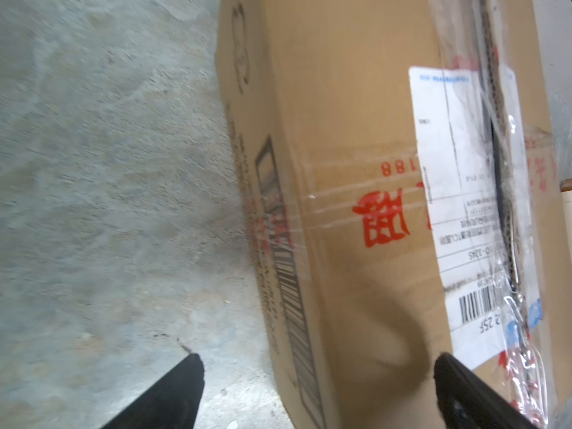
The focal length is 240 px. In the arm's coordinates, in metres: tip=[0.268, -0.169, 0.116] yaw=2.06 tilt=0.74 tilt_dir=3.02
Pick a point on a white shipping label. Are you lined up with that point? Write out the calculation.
White shipping label: pixel (454, 158)
Going straight down, the gripper lands at: (315, 367)
Gap right in the picture ~ 0.061 m
Gap up in the picture ~ 0.083 m
Picture right, in the arm's axes = (cos(yaw), sin(yaw)) = (cos(2.06), sin(2.06)) = (-0.470, 0.883)
Picture up, in the arm's axes = (-sin(yaw), cos(yaw)) = (-0.883, -0.470)
Move = gap right * picture right + gap up * picture up = 0.061 * (-0.470, 0.883) + 0.083 * (-0.883, -0.470) = (-0.102, 0.015) m
Target = tip + move = (0.268, -0.169) + (-0.102, 0.015) = (0.166, -0.154) m
Length of the move = sqrt((-0.102)**2 + 0.015**2) = 0.103 m
Lined up (within 0.02 m)? 0.103 >= 0.02, so no
